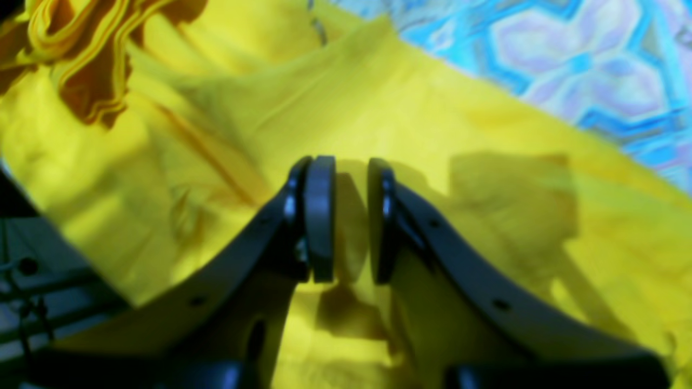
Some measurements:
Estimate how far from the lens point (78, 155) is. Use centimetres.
Roughly 17.5 cm from the viewpoint.

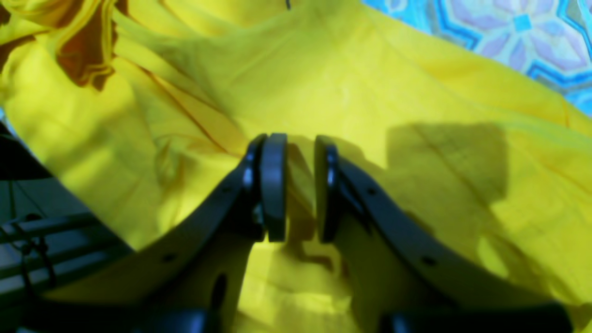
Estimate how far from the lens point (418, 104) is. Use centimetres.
Roughly 11.7 cm from the viewpoint.

